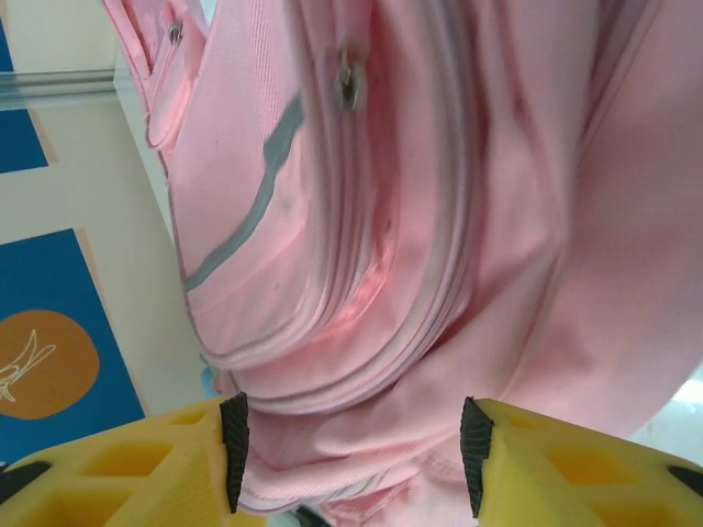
Estimate how far from the lens the surface at x=79, y=376 is. Measure in centimeters. 66.7
How far are the surface at x=54, y=464 and the surface at x=685, y=489 from each other in centimeters? 9.0
Find the depth of the surface at x=636, y=362. Measure in centimeters. 15.2
Camera distance of the surface at x=651, y=460 in centimeters? 6.5
Compared with the surface at x=118, y=157, is the surface at x=220, y=412 closer to the camera? Answer yes or no. Yes
Please report the distance between the lens and the surface at x=54, y=464. Measure in centimeters. 6.4
Can you estimate how far the surface at x=118, y=157 is from the surface at x=651, y=460 in centimeters? 84.5
Find the distance between the surface at x=685, y=489 and the camera. Measure in centimeters. 5.8
